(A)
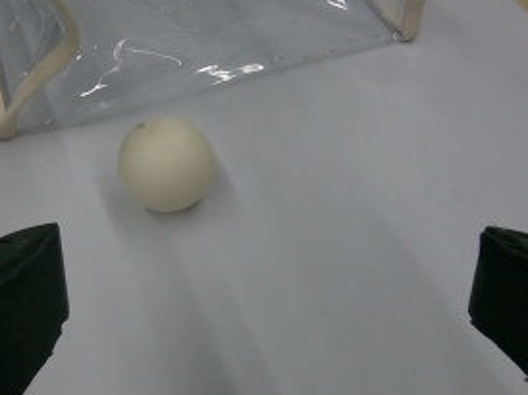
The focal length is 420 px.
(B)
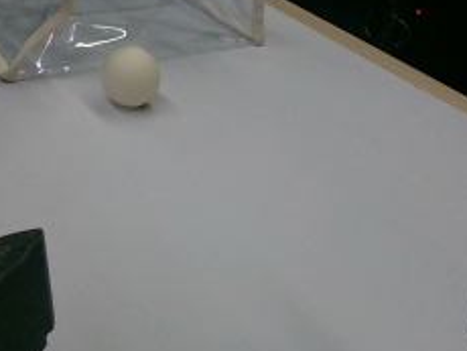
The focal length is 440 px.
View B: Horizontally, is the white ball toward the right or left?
left
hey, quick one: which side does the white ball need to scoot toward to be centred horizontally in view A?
right
